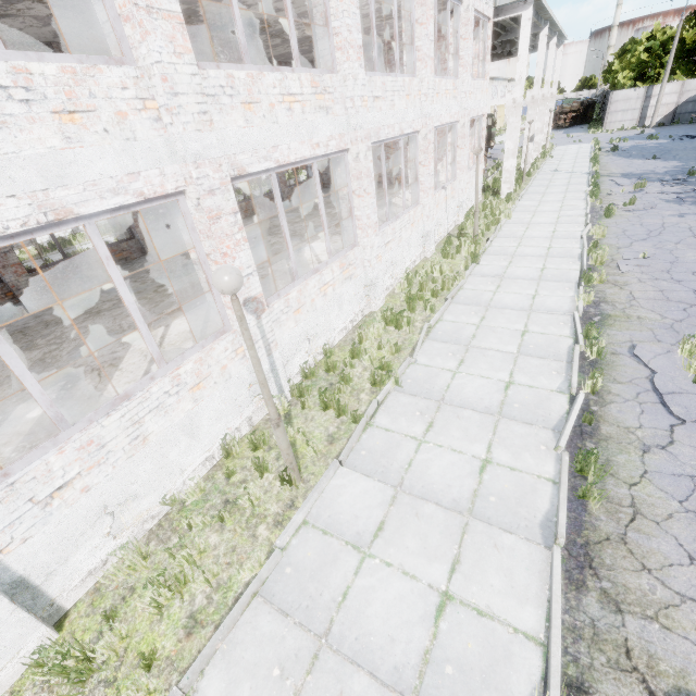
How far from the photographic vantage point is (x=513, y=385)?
6.56m

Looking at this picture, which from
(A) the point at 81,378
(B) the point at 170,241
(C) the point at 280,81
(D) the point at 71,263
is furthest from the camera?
(B) the point at 170,241

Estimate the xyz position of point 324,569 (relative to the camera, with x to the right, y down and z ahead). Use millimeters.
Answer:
(-287, 2720, 4277)

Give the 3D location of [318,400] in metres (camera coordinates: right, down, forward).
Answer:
(-0.60, 1.06, 6.97)

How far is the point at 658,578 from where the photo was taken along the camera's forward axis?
147 inches

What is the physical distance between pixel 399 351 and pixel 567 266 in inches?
261

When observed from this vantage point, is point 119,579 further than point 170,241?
No

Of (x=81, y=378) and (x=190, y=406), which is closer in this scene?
(x=190, y=406)

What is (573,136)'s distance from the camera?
39688 millimetres

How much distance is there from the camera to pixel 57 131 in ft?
11.3

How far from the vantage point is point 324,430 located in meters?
6.26

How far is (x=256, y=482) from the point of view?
5508 millimetres

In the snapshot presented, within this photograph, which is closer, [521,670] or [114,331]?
[521,670]

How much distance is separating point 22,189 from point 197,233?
6.50ft

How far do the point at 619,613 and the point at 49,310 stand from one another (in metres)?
13.8

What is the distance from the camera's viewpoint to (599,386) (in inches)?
245

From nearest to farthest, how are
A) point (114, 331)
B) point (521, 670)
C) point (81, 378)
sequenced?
point (521, 670)
point (81, 378)
point (114, 331)

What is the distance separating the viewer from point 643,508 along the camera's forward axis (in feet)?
14.3

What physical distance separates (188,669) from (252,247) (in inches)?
471

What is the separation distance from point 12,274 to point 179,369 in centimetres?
1021

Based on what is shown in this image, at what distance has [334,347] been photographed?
8578 millimetres

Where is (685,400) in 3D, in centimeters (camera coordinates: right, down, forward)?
(548, 86, 565)

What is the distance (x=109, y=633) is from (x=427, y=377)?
592cm
